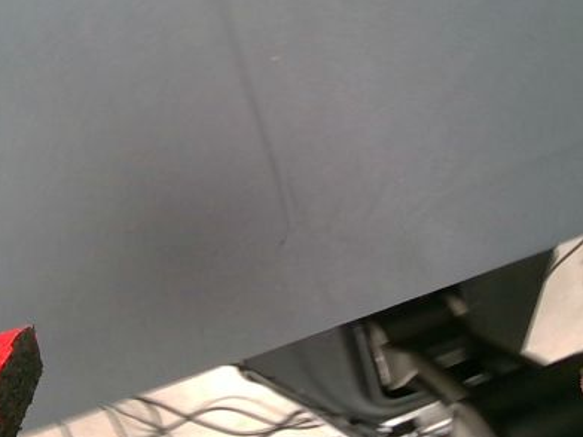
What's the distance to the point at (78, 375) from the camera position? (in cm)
Estimated at 34.3 centimetres.
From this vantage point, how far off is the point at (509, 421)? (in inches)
It's 24.4 inches away.
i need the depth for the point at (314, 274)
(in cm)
Maybe 36.1 centimetres.
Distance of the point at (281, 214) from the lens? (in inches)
13.6 inches.
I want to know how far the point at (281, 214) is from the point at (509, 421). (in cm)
approx 42.0 centimetres
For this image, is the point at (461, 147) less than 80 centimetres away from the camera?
yes
